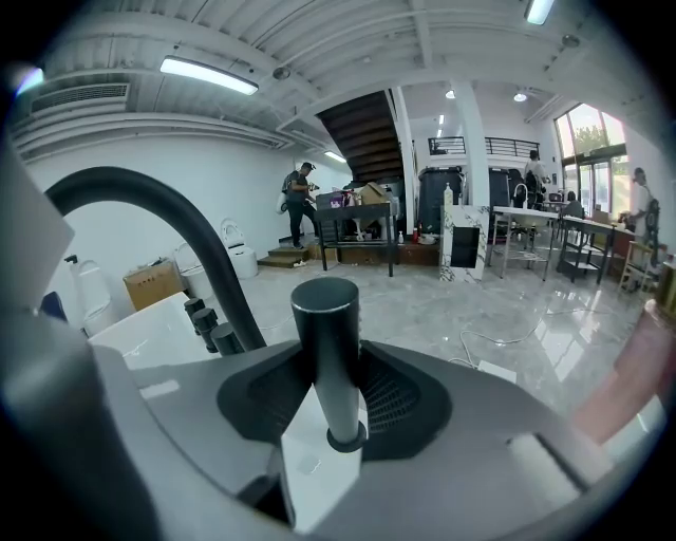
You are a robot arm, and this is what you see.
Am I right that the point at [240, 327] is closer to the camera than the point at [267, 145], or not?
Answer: yep
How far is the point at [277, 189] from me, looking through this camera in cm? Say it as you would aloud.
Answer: three hundred thirty-nine centimetres
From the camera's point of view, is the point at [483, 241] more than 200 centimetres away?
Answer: nope
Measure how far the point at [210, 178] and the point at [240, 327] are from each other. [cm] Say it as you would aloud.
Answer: three hundred twenty-three centimetres
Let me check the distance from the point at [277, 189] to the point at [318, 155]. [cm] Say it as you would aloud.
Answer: two hundred twenty-nine centimetres
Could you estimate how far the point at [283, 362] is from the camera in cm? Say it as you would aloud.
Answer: six centimetres
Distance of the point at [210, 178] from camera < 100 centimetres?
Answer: nope
